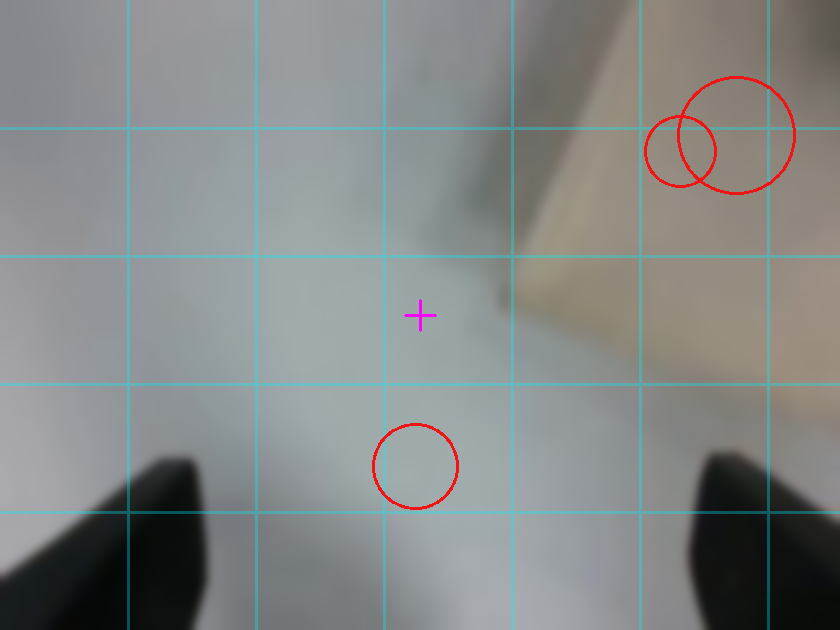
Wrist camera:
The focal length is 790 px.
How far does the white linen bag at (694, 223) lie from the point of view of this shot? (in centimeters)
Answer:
Somewhere near 34.2 centimetres.
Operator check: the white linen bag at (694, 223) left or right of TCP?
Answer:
Right, no doubt.
